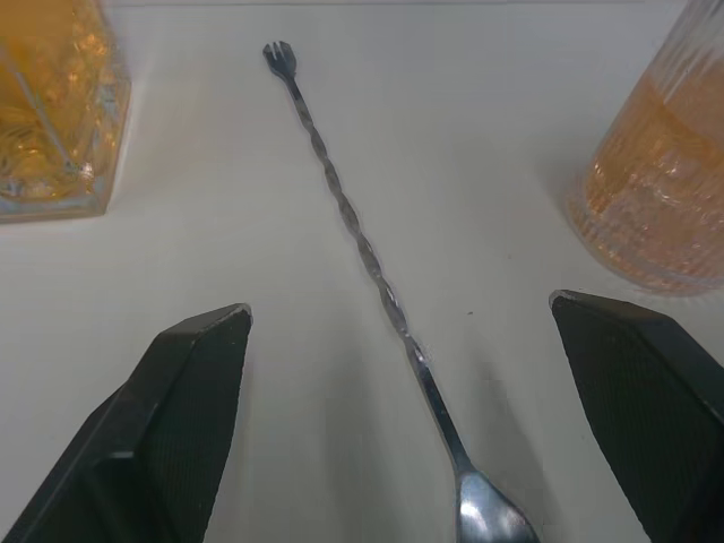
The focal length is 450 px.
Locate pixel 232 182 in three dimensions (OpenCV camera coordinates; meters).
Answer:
(-0.051, -0.033, 0.169)

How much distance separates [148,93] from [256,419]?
0.164 metres

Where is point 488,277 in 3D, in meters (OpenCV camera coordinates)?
(0.042, 0.003, 0.152)

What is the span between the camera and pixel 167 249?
14.7 cm

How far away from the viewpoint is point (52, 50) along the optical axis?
0.138 meters

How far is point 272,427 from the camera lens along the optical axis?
4.49 inches

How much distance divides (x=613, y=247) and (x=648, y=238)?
0.51 inches

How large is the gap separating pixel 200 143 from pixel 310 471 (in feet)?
0.451

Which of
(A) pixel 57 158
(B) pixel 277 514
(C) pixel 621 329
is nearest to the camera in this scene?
(C) pixel 621 329

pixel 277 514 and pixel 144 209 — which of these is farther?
pixel 144 209

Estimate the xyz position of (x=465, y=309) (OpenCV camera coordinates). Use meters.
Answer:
(0.032, 0.013, 0.142)

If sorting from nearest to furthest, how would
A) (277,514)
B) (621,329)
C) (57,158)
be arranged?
(621,329) < (277,514) < (57,158)

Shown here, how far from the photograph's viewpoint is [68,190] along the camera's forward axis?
14.5 centimetres

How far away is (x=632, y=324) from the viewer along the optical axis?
0.239 feet

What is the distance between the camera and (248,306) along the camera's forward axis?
0.324 feet

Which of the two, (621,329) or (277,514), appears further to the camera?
(277,514)

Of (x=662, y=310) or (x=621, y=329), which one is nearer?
(x=621, y=329)

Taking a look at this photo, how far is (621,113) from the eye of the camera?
154 mm

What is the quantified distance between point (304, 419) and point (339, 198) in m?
0.084

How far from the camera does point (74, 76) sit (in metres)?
0.150

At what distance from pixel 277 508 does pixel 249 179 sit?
116 millimetres

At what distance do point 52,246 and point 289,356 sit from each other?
90 mm

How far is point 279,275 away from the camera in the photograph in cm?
14.4
